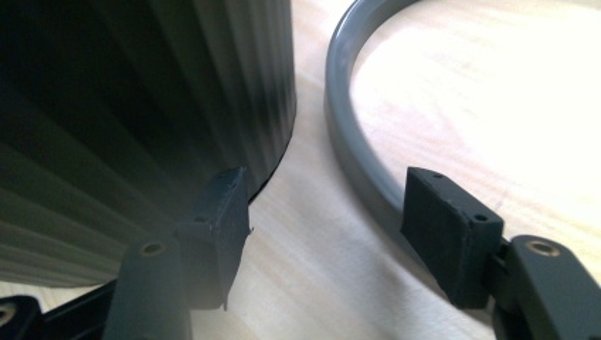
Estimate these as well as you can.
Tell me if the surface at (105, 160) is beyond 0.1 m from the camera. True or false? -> false
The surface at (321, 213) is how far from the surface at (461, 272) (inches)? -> approximately 3.2 in
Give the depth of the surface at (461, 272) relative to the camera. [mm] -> approximately 66 mm
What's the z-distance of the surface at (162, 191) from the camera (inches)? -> approximately 3.4 in
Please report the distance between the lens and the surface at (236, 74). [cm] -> approximately 9.4 cm
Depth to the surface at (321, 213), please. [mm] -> approximately 144 mm
